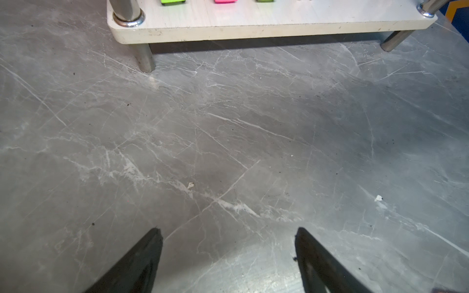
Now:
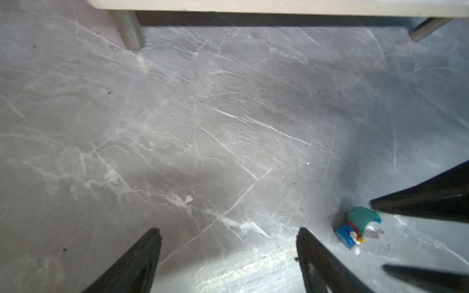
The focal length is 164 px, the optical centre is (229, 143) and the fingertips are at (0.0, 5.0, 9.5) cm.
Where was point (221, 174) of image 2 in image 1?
[216, 165]
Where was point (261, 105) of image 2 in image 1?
[250, 109]
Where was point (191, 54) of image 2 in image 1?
[191, 72]
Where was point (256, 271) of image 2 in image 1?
[248, 245]
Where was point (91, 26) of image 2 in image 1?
[115, 56]
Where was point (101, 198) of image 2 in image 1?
[121, 184]
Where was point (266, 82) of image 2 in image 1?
[253, 91]
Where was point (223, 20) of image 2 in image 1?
[216, 45]
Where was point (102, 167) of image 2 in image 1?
[122, 160]
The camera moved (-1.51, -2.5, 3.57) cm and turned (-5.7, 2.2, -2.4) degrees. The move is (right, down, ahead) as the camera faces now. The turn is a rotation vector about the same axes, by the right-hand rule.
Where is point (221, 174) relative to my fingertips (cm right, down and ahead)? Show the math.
In image 1: (216, 165)
Lens distortion: small
With the camera's turn undone = (216, 165) rotated by (5.7, -2.2, 2.4) degrees = (209, 148)
Parallax in y = 148 - 174 = -26 px
Pixels from centre = 148 - 143 = 5 px
Depth = (focal length * move down - pixels from centre * move ahead) / parallax = (164 * (-2.5) - 5 * 3.57) / (-26) = (-410 - 17.85) / (-26) = -427.85 / (-26) = 16.5 cm
Right of the camera ≈ -0.8 cm
Down from the camera ≈ 2.9 cm
Offset = (right, down, depth) - fingertips = (-0.8, 2.9, 16.5) - (0.0, 5.0, 9.5) = (-0.8, -2.1, 7.0) cm
Between the fingers? no
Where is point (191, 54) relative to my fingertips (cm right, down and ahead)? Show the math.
In image 1: (191, 72)
Lens distortion: small
With the camera's turn undone = (191, 72) rotated by (5.7, -2.2, 2.4) degrees = (186, 49)
Parallax in x = 186 - 191 = -5 px, too small to triangulate
Depth ≈ 19.3 cm
Right of the camera ≈ -4.4 cm
Down from the camera ≈ -9.9 cm
Offset = (right, down, depth) - fingertips = (-4.4, -9.9, 19.3) - (0.0, 5.0, 9.5) = (-4.4, -14.9, 9.8) cm
Between the fingers? no
